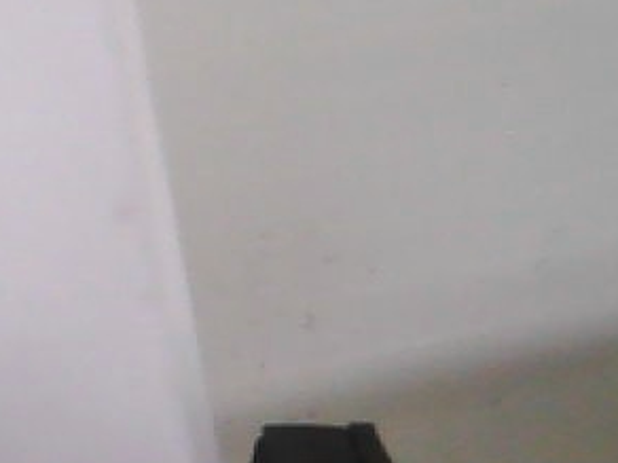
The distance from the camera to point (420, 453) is 0.297 meters.
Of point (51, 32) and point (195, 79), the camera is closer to point (51, 32).
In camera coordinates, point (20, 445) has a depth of 0.078 meters.
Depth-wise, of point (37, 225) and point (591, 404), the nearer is point (37, 225).
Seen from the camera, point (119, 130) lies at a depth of 0.082 meters.
